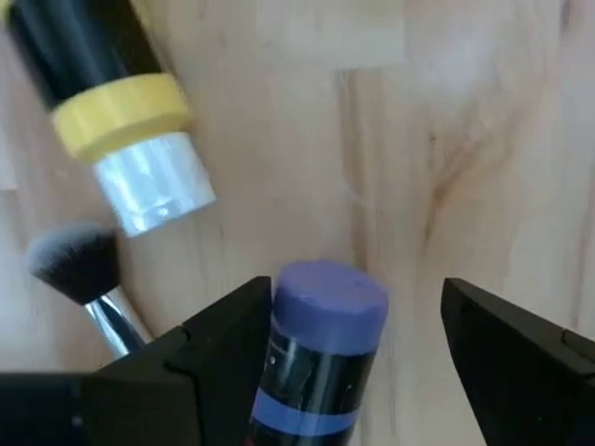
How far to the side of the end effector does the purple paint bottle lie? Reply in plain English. The side offset from the fingertips to the purple paint bottle works out to 0.8 centimetres left.
